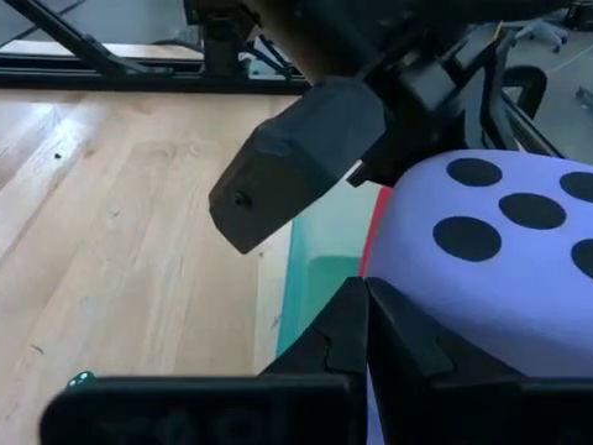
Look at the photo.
Input: Estimate the camera's range to the point at 387,69.
(A) 450mm
(B) 209mm
(C) 307mm
(D) 143mm
Output: D
Input: How far is the point at 69,262 from where the picture was taken?
(A) 526mm
(B) 312mm
(C) 185mm
Output: B
Input: Who's farther from the camera here, the point at 110,255 or the point at 264,63?
(A) the point at 110,255
(B) the point at 264,63
Output: B
Input: Compare the depth of the point at 260,330 and the point at 152,224. Which is farther?
(A) the point at 152,224
(B) the point at 260,330
Output: A
Input: How far does the camera sit from the point at 171,304?
(A) 190mm
(B) 285mm
Output: B
